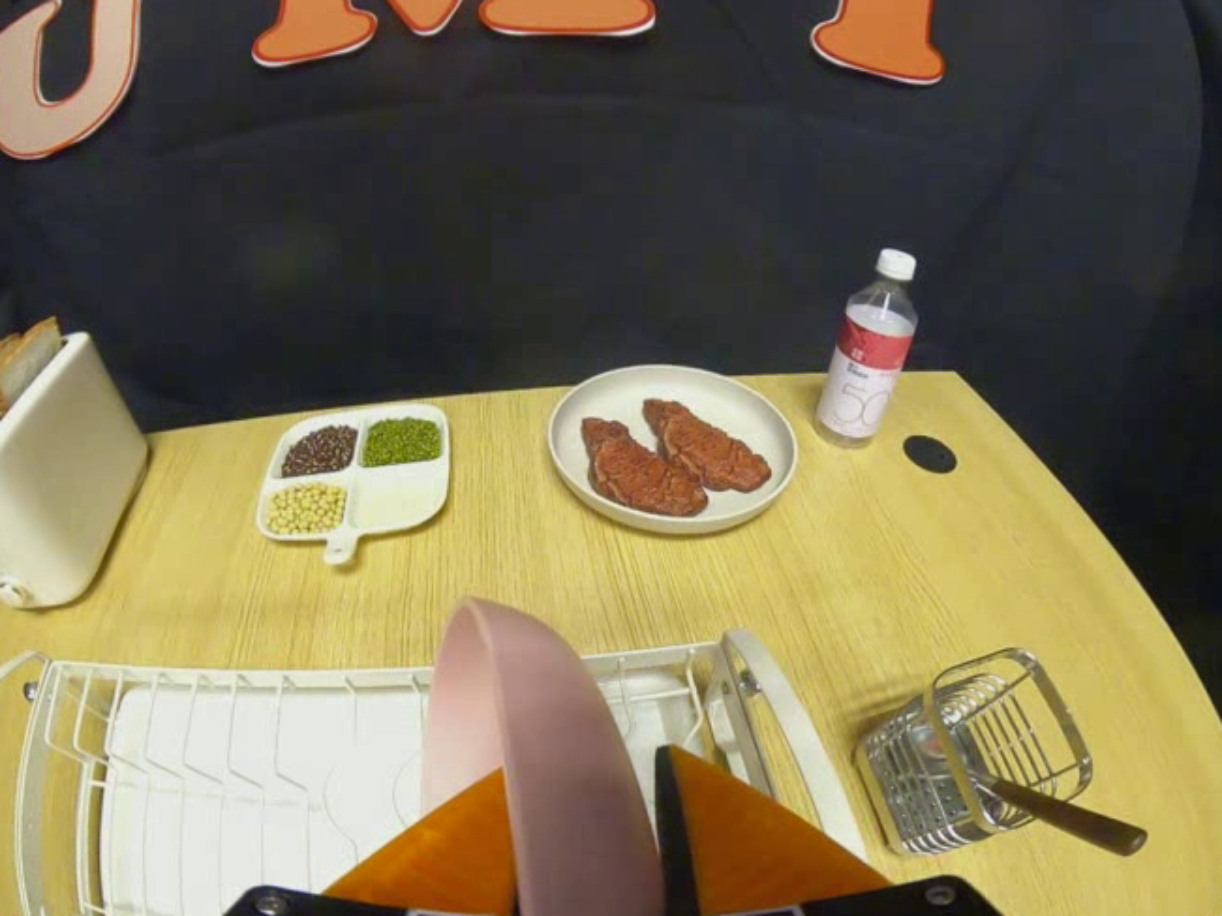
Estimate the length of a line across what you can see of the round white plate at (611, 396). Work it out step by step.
Actual span ~ 20.1 cm
Edge pixels: (549, 429), (792, 469)
Apparent span = sqrt((792 - 549)**2 + (469 - 429)**2) = 246 px
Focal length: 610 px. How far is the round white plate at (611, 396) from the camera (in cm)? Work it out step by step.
Distance from the camera = focal length * actual span / apparent span = 610 * 20.1 / 246 = 49.8 cm
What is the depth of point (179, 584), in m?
0.38
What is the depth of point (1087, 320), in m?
0.62
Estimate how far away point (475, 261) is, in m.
0.54
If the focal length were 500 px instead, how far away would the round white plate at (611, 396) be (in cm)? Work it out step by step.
Distance from the camera = focal length * actual span / apparent span = 500 * 20.1 / 246 = 40.9 cm
